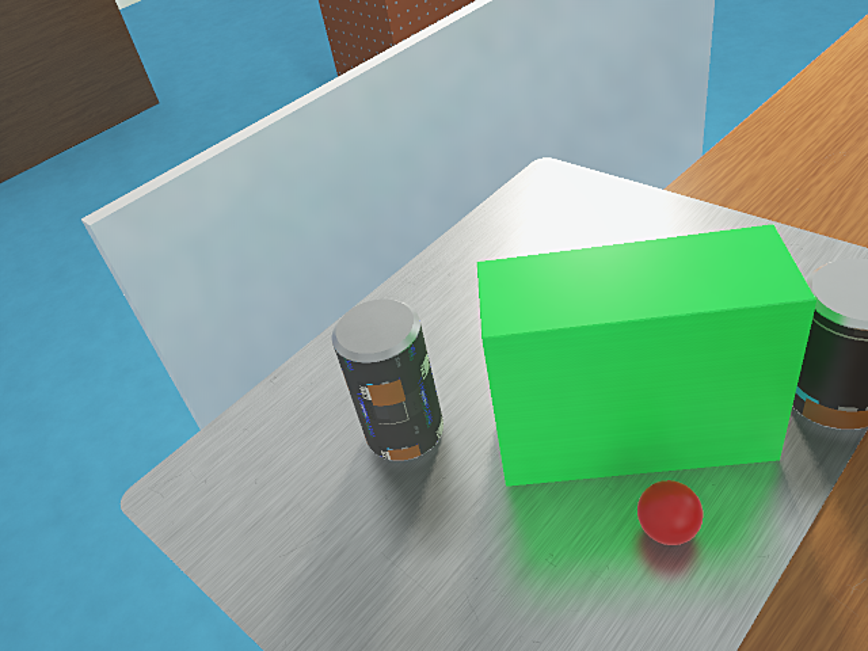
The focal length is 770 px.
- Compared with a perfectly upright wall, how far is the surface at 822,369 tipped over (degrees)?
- Around 0 deg
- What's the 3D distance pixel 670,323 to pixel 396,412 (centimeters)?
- Around 21 cm
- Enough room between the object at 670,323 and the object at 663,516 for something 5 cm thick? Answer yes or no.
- No
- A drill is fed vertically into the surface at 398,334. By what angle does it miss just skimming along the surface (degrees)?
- Around 89 deg
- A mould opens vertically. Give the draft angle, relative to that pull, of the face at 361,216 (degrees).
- Around 0 deg
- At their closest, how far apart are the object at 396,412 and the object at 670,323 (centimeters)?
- Around 5 cm
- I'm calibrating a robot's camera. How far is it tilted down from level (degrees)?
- Around 42 deg
